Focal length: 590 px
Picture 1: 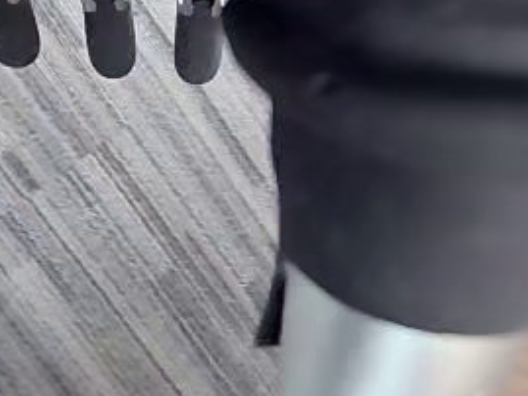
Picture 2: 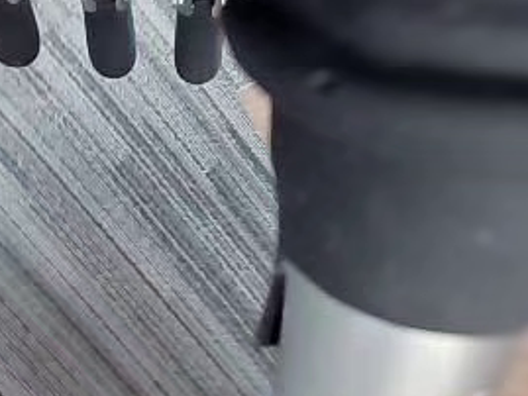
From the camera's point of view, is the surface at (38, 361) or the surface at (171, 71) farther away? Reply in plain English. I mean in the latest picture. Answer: From the camera's viewpoint, the farther of the surface at (171, 71) and the surface at (38, 361) is the surface at (171, 71).
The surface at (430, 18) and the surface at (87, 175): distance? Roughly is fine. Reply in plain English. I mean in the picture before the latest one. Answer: Taking depth into account, the surface at (430, 18) and the surface at (87, 175) are 0.58 m apart.
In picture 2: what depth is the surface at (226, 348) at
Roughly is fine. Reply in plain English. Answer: Measured from the camera, the surface at (226, 348) is 0.67 m away.
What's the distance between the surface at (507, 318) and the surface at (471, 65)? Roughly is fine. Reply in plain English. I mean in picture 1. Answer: From the surface at (507, 318) to the surface at (471, 65) it is 0.03 m.
